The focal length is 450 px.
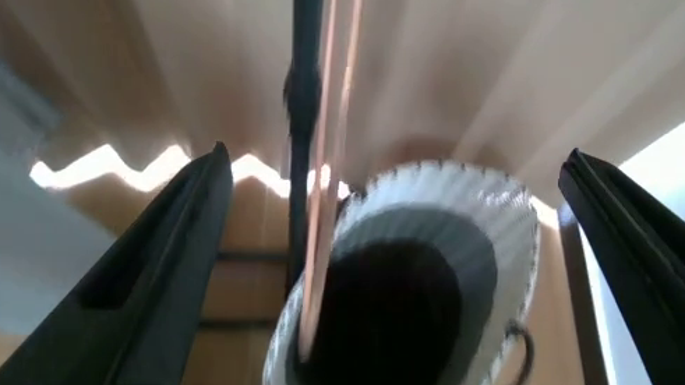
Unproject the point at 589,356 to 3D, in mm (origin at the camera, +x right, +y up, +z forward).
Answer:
(562, -373, 1002)

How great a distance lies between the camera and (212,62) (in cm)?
70.3

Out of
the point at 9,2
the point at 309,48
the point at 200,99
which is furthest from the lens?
the point at 200,99

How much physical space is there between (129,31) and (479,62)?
51.8cm

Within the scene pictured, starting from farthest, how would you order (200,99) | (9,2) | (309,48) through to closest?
(200,99) → (9,2) → (309,48)

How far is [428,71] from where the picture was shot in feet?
2.389

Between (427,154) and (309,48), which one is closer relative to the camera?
(309,48)

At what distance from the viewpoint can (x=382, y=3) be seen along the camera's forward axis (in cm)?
57.8

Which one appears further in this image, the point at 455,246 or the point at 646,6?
the point at 455,246

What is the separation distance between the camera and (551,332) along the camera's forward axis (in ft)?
3.388

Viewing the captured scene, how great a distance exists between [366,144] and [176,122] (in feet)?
1.217

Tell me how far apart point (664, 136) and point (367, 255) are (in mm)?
626

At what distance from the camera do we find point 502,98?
2.645 ft

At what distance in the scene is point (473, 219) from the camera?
829mm

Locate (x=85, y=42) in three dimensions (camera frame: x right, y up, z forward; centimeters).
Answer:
(-36.3, 21.3, 65.9)

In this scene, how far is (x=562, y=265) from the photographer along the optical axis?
108.9 centimetres

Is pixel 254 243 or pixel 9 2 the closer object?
pixel 9 2

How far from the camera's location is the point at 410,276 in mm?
990

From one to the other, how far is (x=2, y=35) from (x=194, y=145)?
0.376 m

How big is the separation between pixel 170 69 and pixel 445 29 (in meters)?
0.422

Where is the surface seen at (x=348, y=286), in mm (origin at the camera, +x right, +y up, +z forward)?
(14, -201, 973)

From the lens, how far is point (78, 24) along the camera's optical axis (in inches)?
24.44

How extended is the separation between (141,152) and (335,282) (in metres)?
0.493
